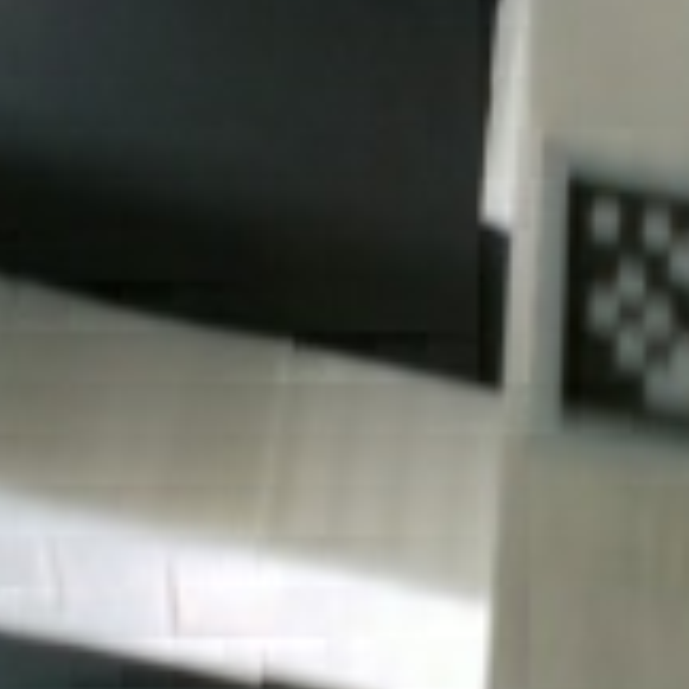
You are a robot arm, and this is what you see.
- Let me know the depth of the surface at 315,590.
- 17.2 cm
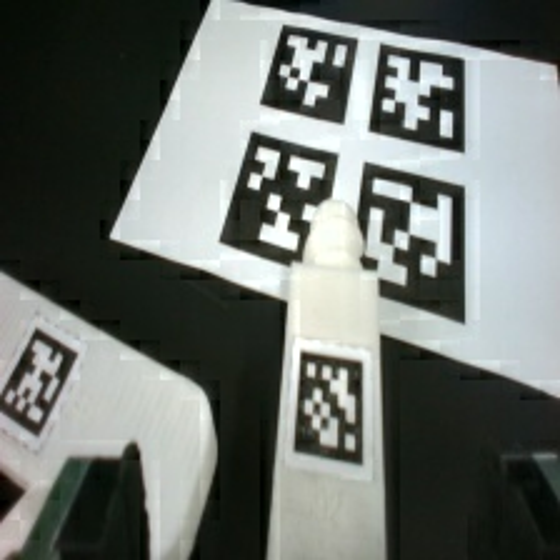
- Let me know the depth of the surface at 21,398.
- 13.4 cm
